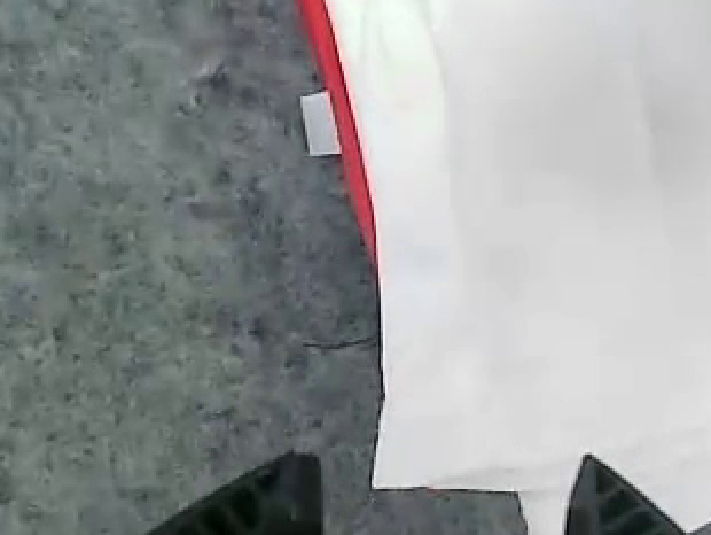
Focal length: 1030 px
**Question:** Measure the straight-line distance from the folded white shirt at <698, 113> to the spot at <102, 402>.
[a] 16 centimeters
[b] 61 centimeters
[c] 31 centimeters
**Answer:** [a]

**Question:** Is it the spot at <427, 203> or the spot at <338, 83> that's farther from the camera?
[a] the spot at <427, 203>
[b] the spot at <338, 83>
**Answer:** [b]

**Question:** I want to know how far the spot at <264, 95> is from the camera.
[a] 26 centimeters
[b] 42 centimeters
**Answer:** [a]

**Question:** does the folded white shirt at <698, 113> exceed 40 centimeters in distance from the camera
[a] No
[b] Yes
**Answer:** [a]

